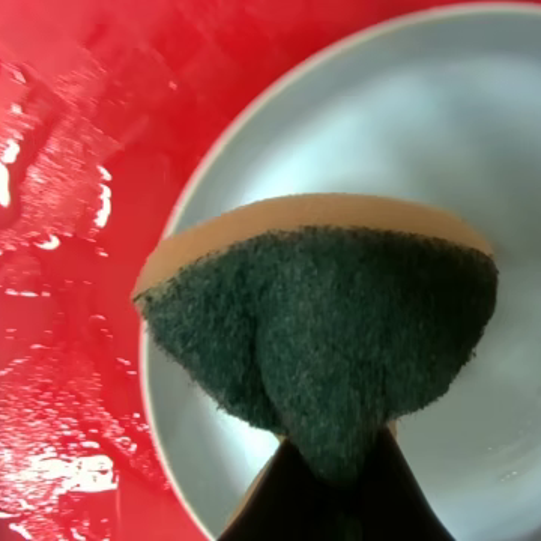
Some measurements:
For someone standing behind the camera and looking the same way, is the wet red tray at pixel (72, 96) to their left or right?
left
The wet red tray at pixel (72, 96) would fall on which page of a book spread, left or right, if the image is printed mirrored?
right
